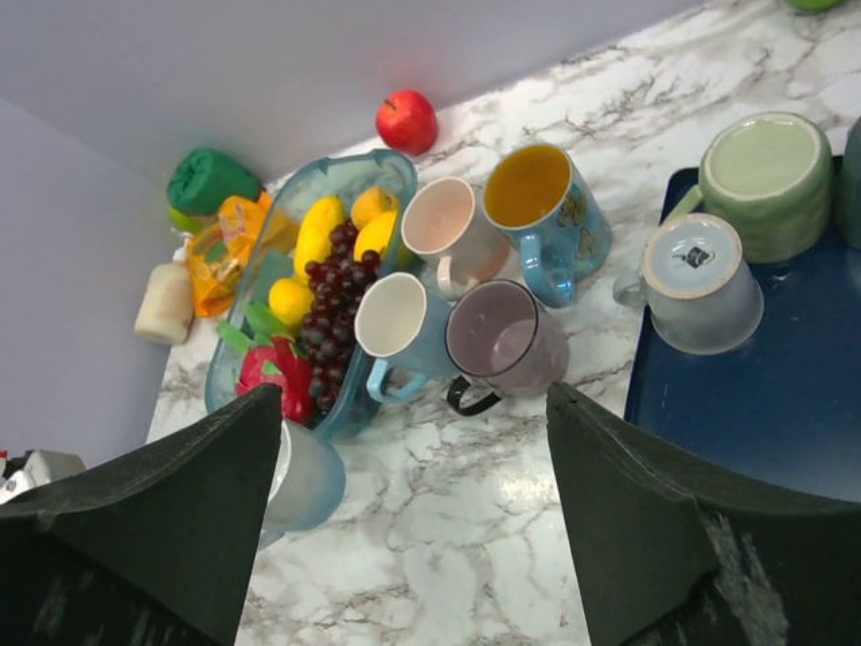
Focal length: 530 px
Query: my fingertips and the light blue mug at (401, 319), less than 60 cm apart?
Result: Yes
Query: Would you say the dark navy tray at (767, 409) is left or right of the gripper?
Result: Right
Query: From the fingertips, how far forward (along the gripper axis) is the dark navy tray at (767, 409)?
Result: ~12.2 cm
